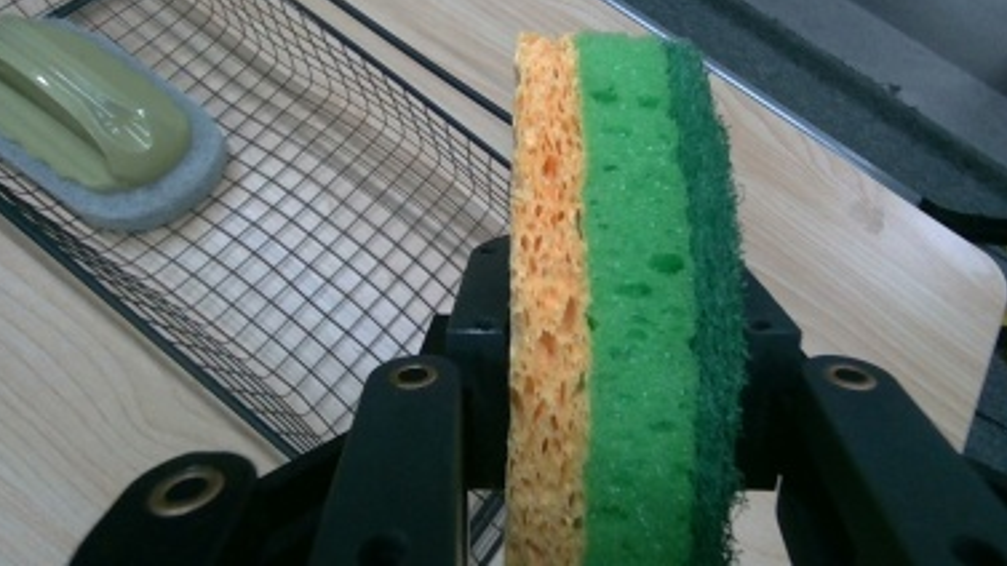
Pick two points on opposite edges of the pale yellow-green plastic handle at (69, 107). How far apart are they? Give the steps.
True size ≈ 5.8 cm
Endpoints: (36, 155), (107, 54)
Size in the image = √((107 - 36)² + (155 - 54)²) = 123 px
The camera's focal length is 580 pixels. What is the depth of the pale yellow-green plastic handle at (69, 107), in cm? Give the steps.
Depth = focal length · true size / size in the image = 580 · 5.8 / 123 = 27.3 cm
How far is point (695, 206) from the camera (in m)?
0.067
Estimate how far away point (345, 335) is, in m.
0.292
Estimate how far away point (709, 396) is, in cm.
6.2
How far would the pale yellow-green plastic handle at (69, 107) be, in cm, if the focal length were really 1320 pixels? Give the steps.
Depth = focal length · true size / size in the image = 1320 · 5.8 / 123 = 62.2 cm
